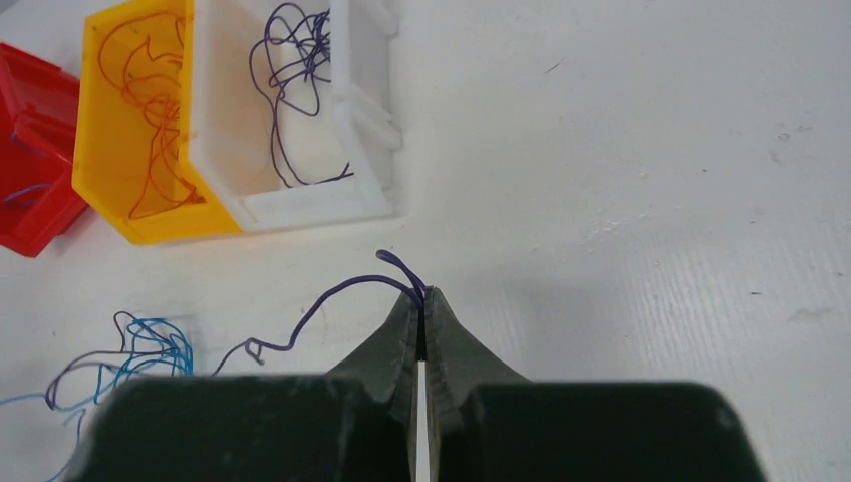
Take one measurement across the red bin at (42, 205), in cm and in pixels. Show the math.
Real size ≈ 18.5 cm
Opposite edges: (43, 61), (43, 249)
Size in pixels = 249 - 61 = 188 px
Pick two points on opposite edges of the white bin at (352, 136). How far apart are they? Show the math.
Real size ≈ 13.2 cm
Opposite edges: (191, 115), (390, 115)
Size in pixels = 390 - 191 = 199 px
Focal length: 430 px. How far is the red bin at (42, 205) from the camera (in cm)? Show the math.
Depth = focal length · real size / size in pixels = 430 · 18.5 / 188 = 42.3 cm
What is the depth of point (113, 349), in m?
0.40
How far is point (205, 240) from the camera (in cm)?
37.6
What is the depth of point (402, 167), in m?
0.31
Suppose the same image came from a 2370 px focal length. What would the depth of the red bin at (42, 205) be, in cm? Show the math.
Depth = focal length · real size / size in pixels = 2370 · 18.5 / 188 = 233.2 cm
